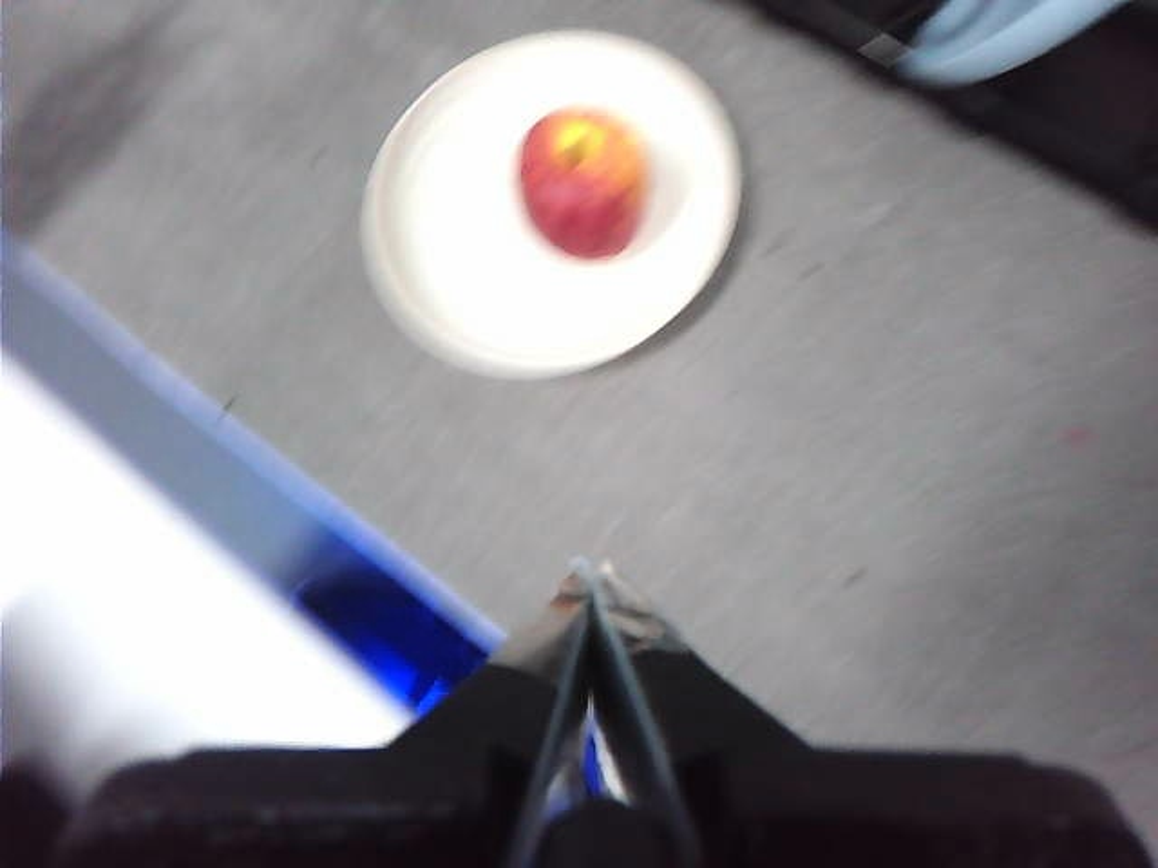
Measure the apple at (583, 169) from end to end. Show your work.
Actual size ~ 7.3 cm
Opposite edges: (583, 109), (583, 257)
Size in pixels = 257 - 109 = 148 px
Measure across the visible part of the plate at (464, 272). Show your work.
Actual size ~ 19.9 cm
Opposite edges: (432, 84), (669, 321)
Size in pixels = sqrt((669 - 432)**2 + (321 - 84)**2) = 335 px
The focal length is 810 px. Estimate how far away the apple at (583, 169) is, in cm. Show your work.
Depth = focal length * actual size / size in pixels = 810 * 7.3 / 148 = 40.0 cm
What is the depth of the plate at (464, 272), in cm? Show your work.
Depth = focal length * actual size / size in pixels = 810 * 19.9 / 335 = 48.1 cm
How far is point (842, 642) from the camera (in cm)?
39.5
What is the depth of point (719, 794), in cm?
6.1
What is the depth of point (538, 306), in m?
0.46
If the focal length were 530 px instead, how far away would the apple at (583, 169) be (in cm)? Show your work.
Depth = focal length * actual size / size in pixels = 530 * 7.3 / 148 = 26.1 cm
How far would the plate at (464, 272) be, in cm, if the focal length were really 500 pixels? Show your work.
Depth = focal length * actual size / size in pixels = 500 * 19.9 / 335 = 29.7 cm
